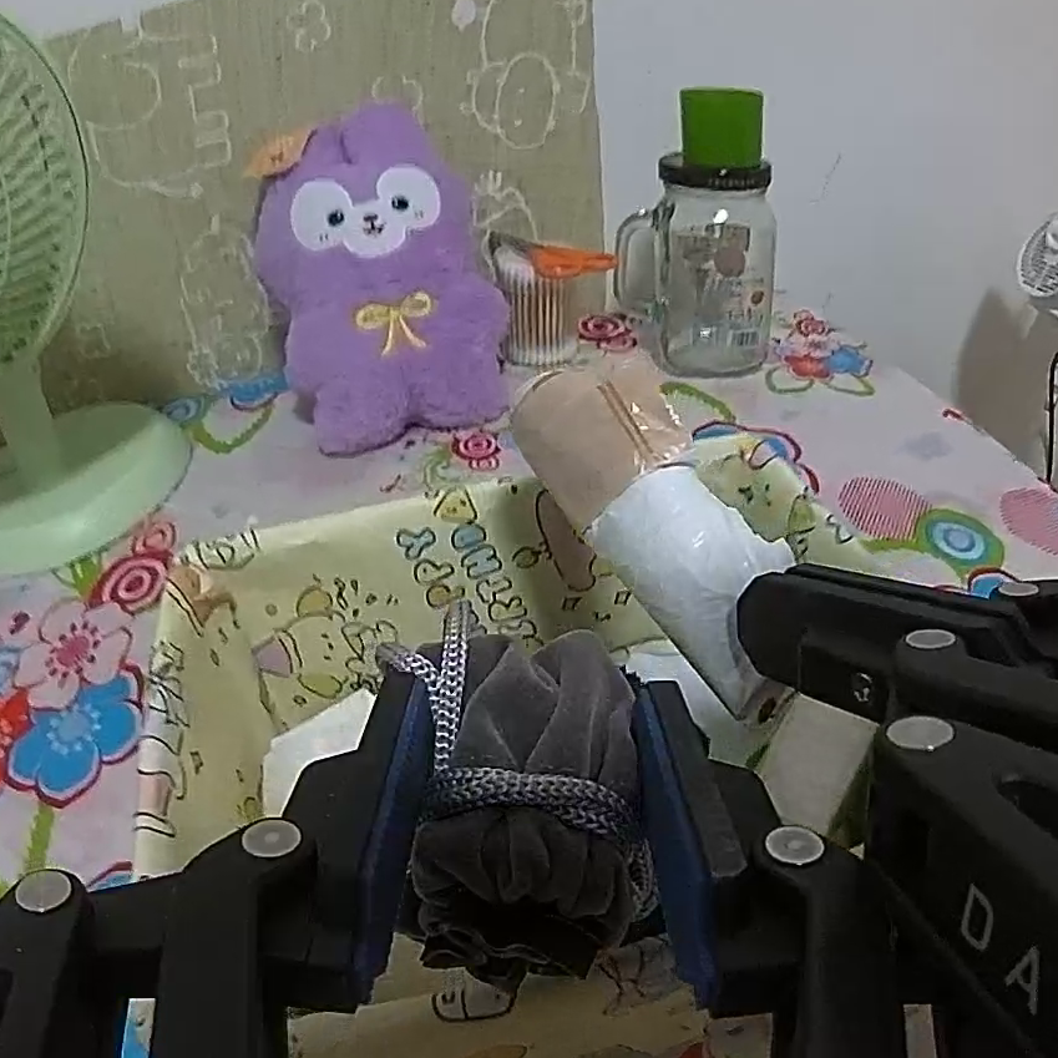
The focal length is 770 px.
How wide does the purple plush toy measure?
12.2 cm
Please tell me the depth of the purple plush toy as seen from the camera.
42.1 cm
